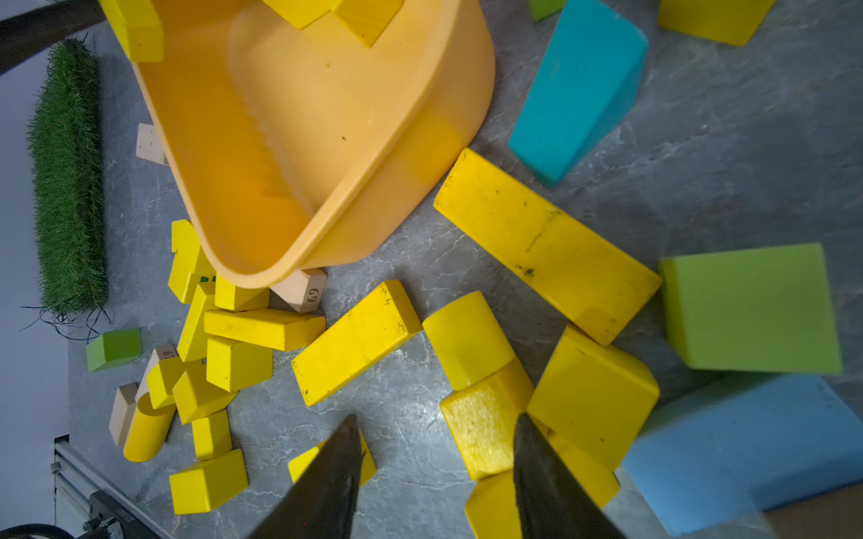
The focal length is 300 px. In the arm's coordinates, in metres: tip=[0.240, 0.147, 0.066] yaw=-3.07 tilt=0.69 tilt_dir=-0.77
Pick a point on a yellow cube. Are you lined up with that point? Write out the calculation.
Yellow cube: at (485, 429)
Going straight down, the gripper lands at: (468, 403)
Error right in the picture ≈ 0.007 m
Error up in the picture ≈ -0.009 m
Picture right, in the arm's axes = (cos(yaw), sin(yaw)) = (cos(-3.07), sin(-3.07)) = (-0.997, -0.072)
Picture up, in the arm's axes = (-sin(yaw), cos(yaw)) = (0.072, -0.997)
Move = error right × picture right + error up × picture up = 0.007 × (-0.997, -0.072) + (-0.009) × (0.072, -0.997) = (-0.008, 0.008) m
New position = tip + move = (0.240, 0.147) + (-0.008, 0.008) = (0.232, 0.155) m
Distance to move = √((-0.008)² + 0.008²) = 0.011 m
Lined up (within 0.02 m)? 0.011 < 0.02, so yes
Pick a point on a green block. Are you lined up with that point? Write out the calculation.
Green block: at (751, 308)
Going straight down, the gripper lands at: (468, 403)
Error right in the picture ≈ 0.081 m
Error up in the picture ≈ 0.038 m
Picture right, in the arm's axes = (cos(yaw), sin(yaw)) = (cos(-3.07), sin(-3.07)) = (-0.997, -0.072)
Picture up, in the arm's axes = (-sin(yaw), cos(yaw)) = (0.072, -0.997)
Move = error right × picture right + error up × picture up = 0.081 × (-0.997, -0.072) + 0.038 × (0.072, -0.997) = (-0.078, -0.044) m
New position = tip + move = (0.240, 0.147) + (-0.078, -0.044) = (0.162, 0.103) m
Distance to move = √((-0.078)² + (-0.044)²) = 0.090 m
Lined up (within 0.02 m)? 0.090 ≥ 0.02, so no
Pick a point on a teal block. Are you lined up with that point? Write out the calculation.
Teal block: at (579, 83)
Going straight down, the gripper lands at: (468, 403)
Error right in the picture ≈ 0.041 m
Error up in the picture ≈ 0.106 m
Picture right, in the arm's axes = (cos(yaw), sin(yaw)) = (cos(-3.07), sin(-3.07)) = (-0.997, -0.072)
Picture up, in the arm's axes = (-sin(yaw), cos(yaw)) = (0.072, -0.997)
Move = error right × picture right + error up × picture up = 0.041 × (-0.997, -0.072) + 0.106 × (0.072, -0.997) = (-0.033, -0.109) m
New position = tip + move = (0.240, 0.147) + (-0.033, -0.109) = (0.207, 0.038) m
Distance to move = √((-0.033)² + (-0.109)²) = 0.114 m
Lined up (within 0.02 m)? 0.114 ≥ 0.02, so no
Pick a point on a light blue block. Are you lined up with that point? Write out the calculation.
Light blue block: at (747, 444)
Going straight down, the gripper lands at: (468, 403)
Error right in the picture ≈ 0.084 m
Error up in the picture ≈ 0.000 m
Picture right, in the arm's axes = (cos(yaw), sin(yaw)) = (cos(-3.07), sin(-3.07)) = (-0.997, -0.072)
Picture up, in the arm's axes = (-sin(yaw), cos(yaw)) = (0.072, -0.997)
Move = error right × picture right + error up × picture up = 0.084 × (-0.997, -0.072) + 0.000 × (0.072, -0.997) = (-0.084, -0.006) m
New position = tip + move = (0.240, 0.147) + (-0.084, -0.006) = (0.156, 0.141) m
Distance to move = √((-0.084)² + (-0.006)²) = 0.084 m
Lined up (within 0.02 m)? 0.084 ≥ 0.02, so no
